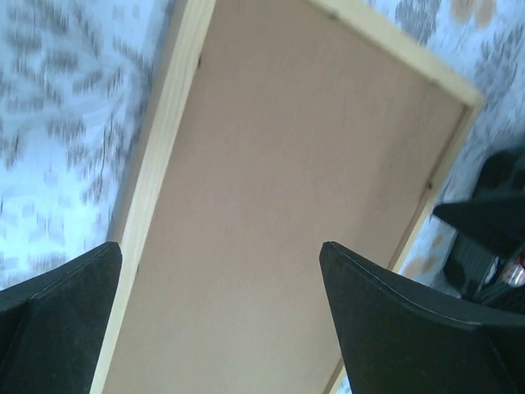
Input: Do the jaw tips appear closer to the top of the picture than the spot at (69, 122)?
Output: No.
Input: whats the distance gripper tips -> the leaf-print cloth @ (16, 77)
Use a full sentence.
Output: The leaf-print cloth @ (16, 77) lies roughly 4.8 in from the fingertips.
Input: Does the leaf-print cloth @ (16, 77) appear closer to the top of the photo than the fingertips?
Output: Yes.
